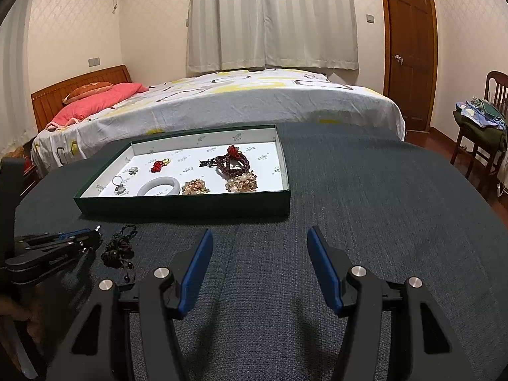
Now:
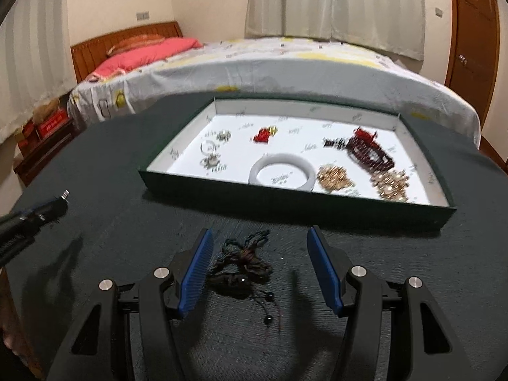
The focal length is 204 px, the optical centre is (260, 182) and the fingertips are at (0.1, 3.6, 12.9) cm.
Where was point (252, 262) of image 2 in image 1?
[122, 243]
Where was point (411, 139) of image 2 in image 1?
[280, 144]
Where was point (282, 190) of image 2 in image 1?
[145, 197]
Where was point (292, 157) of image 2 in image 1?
[168, 179]
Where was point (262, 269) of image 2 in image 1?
[126, 247]
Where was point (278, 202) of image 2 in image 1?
[146, 207]
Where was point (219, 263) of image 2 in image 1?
[107, 247]
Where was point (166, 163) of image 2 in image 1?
[93, 194]
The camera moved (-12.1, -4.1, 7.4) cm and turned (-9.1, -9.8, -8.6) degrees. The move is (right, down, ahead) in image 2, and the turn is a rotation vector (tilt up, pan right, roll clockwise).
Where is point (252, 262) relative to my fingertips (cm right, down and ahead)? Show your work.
Same point in image 1: (122, 243)
Lens distortion: too large to triangulate
Depth by eye ≈ 13.9 cm
Right of the camera ≈ -0.5 cm
Down from the camera ≈ 5.8 cm
From the fingertips = (right, down, depth) - fingertips = (-0.5, 5.8, 13.9) - (0.1, 3.6, 12.9) = (-0.6, 2.2, 1.0) cm
Is that point where the fingertips would close? no
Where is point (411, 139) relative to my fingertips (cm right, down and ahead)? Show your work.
Same point in image 1: (280, 144)
Lens distortion: too large to triangulate
Depth by eye ≈ 23.1 cm
Right of the camera ≈ 22.0 cm
Down from the camera ≈ -6.2 cm
From the fingertips = (right, down, depth) - fingertips = (22.0, -6.2, 23.1) - (0.1, 3.6, 12.9) = (21.9, -9.8, 10.2) cm
Is that point where the fingertips would close? no
